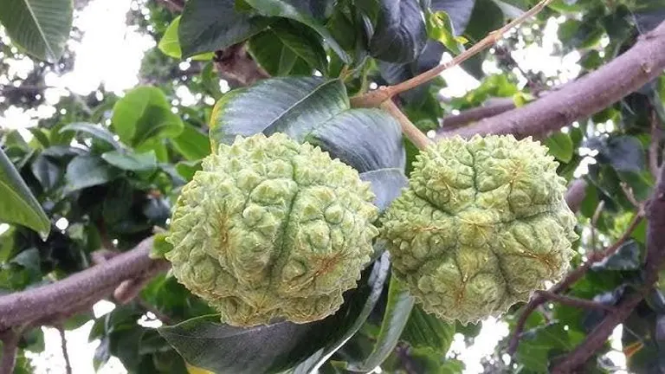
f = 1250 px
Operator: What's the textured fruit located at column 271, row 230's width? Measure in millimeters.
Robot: about 64 millimetres
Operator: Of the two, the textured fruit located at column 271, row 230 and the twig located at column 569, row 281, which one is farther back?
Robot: the twig
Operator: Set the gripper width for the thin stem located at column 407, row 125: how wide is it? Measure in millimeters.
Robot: about 5 millimetres
